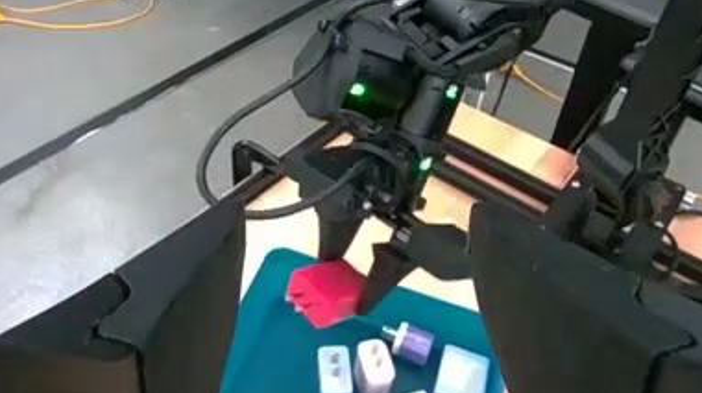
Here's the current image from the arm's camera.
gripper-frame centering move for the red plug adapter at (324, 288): 10 millimeters right and 259 millimeters down
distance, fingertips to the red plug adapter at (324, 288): 431 millimeters
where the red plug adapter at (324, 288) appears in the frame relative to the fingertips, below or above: below
